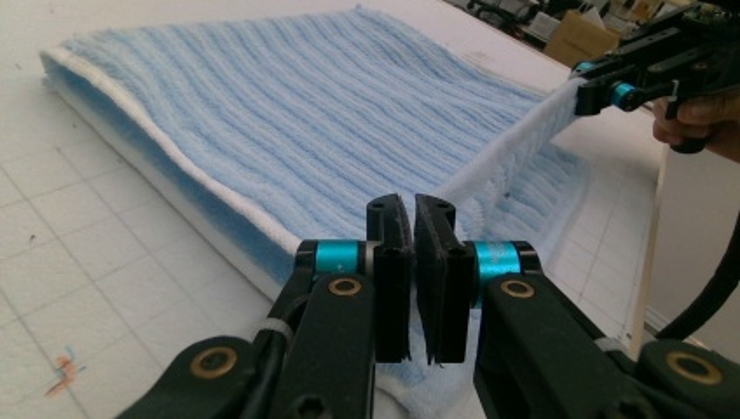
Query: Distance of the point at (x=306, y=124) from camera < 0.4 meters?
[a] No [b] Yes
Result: b
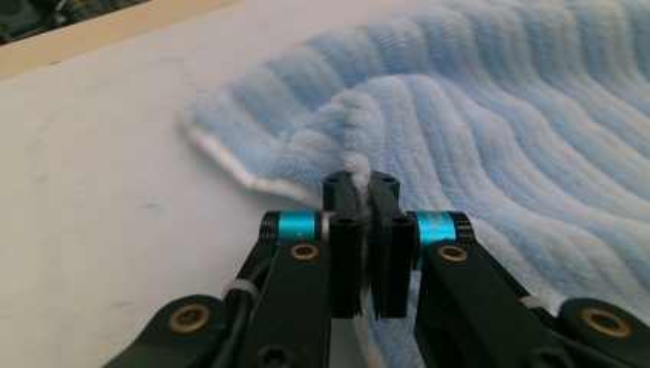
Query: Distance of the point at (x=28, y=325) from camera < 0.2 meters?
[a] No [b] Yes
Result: b
